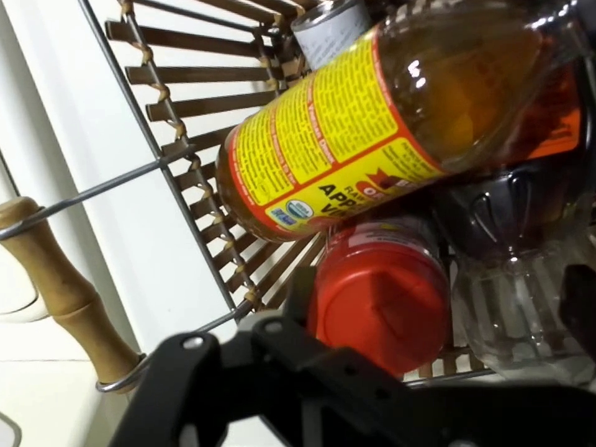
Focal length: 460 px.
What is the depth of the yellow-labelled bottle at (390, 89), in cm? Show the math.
Real size ≈ 6.5 cm
Edge pixels: (355, 40), (452, 174)
Apparent size = sqrt((452 - 355)^2 + (174 - 40)^2) = 165 px
Depth = focal length * real size / apparent size = 460 * 6.5 / 165 = 18.1 cm
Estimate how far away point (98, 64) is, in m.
0.30
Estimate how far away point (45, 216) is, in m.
0.19
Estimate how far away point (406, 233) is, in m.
0.23
